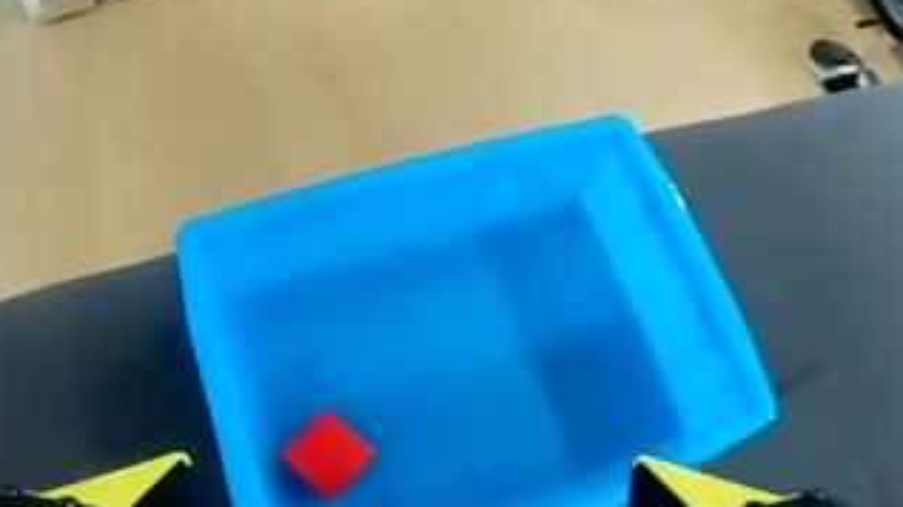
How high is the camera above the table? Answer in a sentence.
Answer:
The camera is 29.4 centimeters above the table.
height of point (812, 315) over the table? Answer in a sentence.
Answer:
Point (812, 315) is 0.0 centimeters above the table.
